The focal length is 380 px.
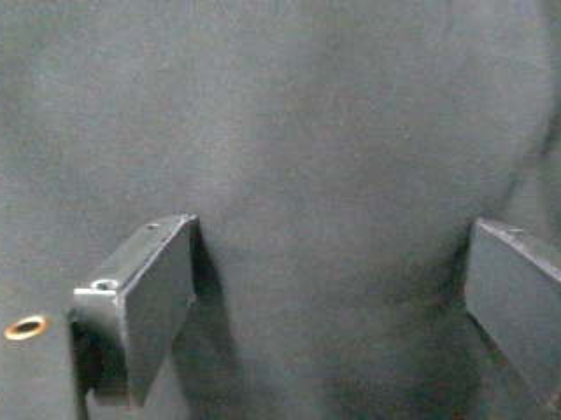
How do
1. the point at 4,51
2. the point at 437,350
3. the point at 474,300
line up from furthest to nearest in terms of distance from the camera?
the point at 4,51 > the point at 437,350 > the point at 474,300

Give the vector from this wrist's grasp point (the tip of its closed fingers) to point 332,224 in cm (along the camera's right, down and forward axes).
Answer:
(0.5, -0.2, 1.0)

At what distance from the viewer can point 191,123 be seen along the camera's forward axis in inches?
5.26

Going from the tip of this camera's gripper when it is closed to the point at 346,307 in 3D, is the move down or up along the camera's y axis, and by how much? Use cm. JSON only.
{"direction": "down", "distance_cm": 2.4}

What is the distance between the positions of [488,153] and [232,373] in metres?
0.10

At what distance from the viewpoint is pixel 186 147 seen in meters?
0.13

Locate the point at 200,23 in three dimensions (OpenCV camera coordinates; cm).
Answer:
(-3.0, -7.0, 14.2)

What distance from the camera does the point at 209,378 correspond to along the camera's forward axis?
11.7 centimetres

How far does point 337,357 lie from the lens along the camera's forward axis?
117 mm

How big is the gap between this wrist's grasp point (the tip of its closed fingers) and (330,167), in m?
0.03

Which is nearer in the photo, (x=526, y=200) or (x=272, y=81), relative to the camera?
(x=526, y=200)

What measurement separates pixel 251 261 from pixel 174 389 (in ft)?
0.14

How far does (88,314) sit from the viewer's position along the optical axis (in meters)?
0.07

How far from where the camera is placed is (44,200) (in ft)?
0.43

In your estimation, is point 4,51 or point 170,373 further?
point 4,51

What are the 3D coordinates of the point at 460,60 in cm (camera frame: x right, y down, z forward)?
(6.0, -5.0, 12.5)

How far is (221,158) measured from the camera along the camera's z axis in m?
0.13

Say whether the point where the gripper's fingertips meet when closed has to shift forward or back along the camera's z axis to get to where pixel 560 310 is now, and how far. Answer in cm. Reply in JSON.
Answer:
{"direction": "back", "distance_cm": 4.5}

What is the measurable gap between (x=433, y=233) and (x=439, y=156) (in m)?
0.02

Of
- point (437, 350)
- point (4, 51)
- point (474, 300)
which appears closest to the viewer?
point (474, 300)

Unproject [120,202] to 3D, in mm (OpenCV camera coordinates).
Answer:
(-51, -3, 122)

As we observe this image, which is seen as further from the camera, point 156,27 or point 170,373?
point 156,27

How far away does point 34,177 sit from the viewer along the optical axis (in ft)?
0.42

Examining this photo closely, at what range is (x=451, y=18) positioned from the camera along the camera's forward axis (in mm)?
134

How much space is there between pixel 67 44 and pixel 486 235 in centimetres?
15.6

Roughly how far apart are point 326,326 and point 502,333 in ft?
0.17

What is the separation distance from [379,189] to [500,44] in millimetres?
79
